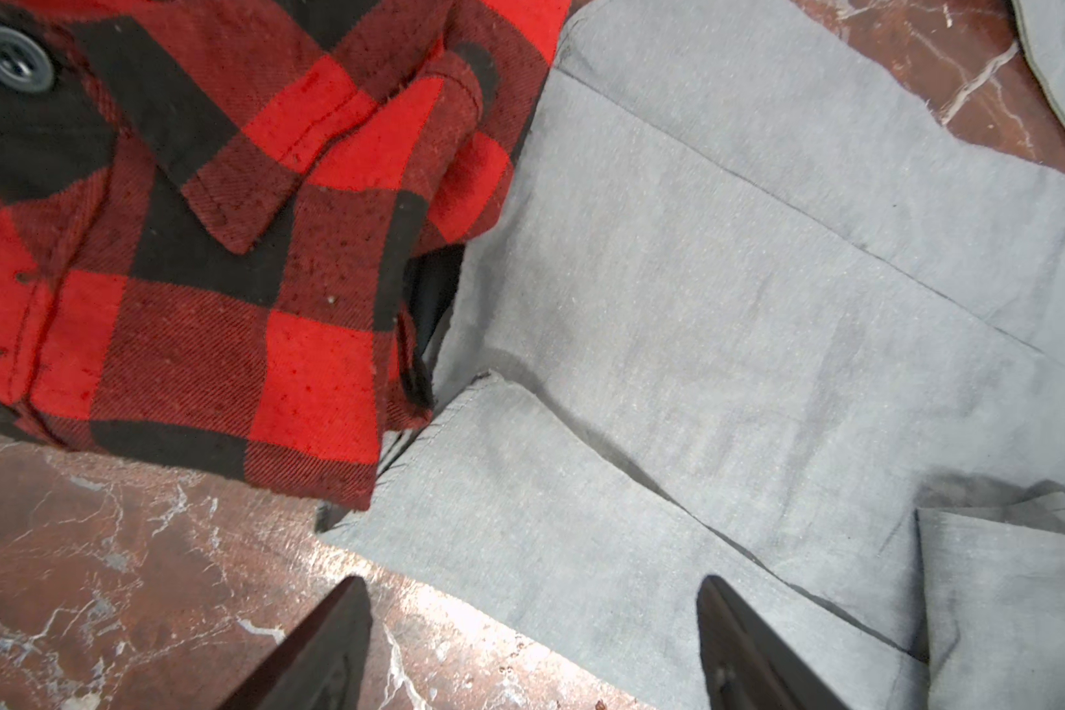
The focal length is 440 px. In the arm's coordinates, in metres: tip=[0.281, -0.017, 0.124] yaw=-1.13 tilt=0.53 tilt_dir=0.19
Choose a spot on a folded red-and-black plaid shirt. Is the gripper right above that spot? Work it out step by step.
Folded red-and-black plaid shirt: at (150, 236)
Where the gripper would land: (497, 491)
Offset right in the image: about -0.099 m
Offset up in the image: about 0.082 m
Image right, in the arm's axes = (cos(yaw), sin(yaw)) = (cos(-1.13), sin(-1.13)) = (0.427, -0.904)
Image up, in the arm's axes = (-sin(yaw), cos(yaw)) = (0.904, 0.427)
Move = offset right * image right + offset up * image up = -0.099 * (0.427, -0.904) + 0.082 * (0.904, 0.427) = (0.032, 0.125) m
Goal = tip + move = (0.281, -0.017) + (0.032, 0.125) = (0.313, 0.108) m
Length of the move = sqrt(0.032^2 + 0.125^2) = 0.129 m
Lined up (within 0.02 m)? 0.129 >= 0.02, so no
